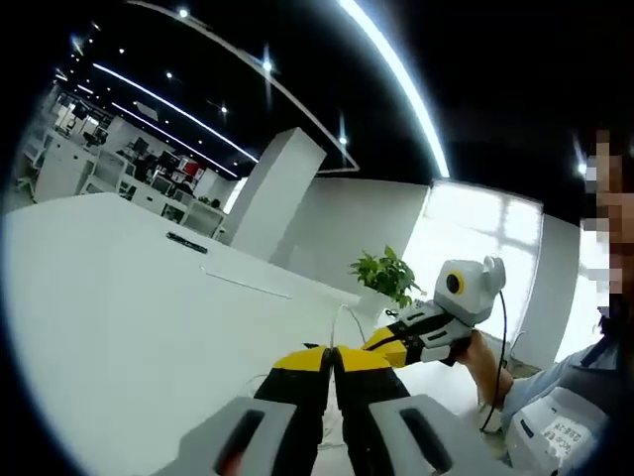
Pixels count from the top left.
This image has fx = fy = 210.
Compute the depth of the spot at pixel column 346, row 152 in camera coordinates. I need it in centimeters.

about 290.4 cm

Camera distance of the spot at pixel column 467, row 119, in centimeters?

about 144.8 cm

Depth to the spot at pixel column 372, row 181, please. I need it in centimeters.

about 310.4 cm

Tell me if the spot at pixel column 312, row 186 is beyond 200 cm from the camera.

yes

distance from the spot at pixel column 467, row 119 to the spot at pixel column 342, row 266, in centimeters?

about 240.7 cm

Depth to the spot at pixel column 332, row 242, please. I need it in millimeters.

about 3099 mm

